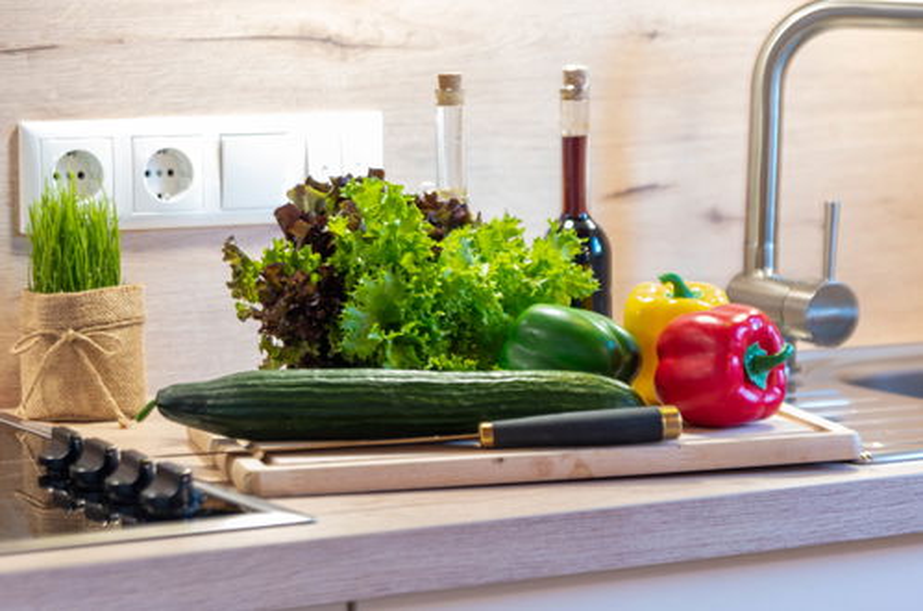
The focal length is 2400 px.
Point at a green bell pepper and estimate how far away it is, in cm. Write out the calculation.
Position in the image: (570, 343)
Edge pixels: (509, 336), (639, 352)
Size in the image = sqrt((639 - 509)^2 + (352 - 336)^2) = 131 px
Real size: about 9.3 cm
Depth = focal length * real size / size in the image = 2400 * 9.3 / 131 = 170.4 cm
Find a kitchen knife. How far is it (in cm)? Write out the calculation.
Position in the image: (528, 432)
Edge pixels: (243, 450), (679, 421)
Size in the image = sqrt((679 - 243)^2 + (450 - 421)^2) = 437 px
Real size: about 29.3 cm
Depth = focal length * real size / size in the image = 2400 * 29.3 / 437 = 160.9 cm
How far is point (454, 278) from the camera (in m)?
1.692
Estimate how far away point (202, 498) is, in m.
1.524
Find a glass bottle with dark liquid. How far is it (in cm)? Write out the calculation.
Position in the image: (579, 187)
Edge pixels: (566, 67), (598, 311)
Size in the image = sqrt((598 - 566)^2 + (311 - 67)^2) = 246 px
Real size: about 19.3 cm
Depth = focal length * real size / size in the image = 2400 * 19.3 / 246 = 188.3 cm
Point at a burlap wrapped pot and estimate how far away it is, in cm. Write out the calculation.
Position in the image: (82, 354)
Edge pixels: (54, 419), (111, 287)
Size in the image = sqrt((111 - 54)^2 + (419 - 287)^2) = 144 px
Real size: about 10.7 cm
Depth = focal length * real size / size in the image = 2400 * 10.7 / 144 = 178.3 cm
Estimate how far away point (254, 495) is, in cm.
156.2
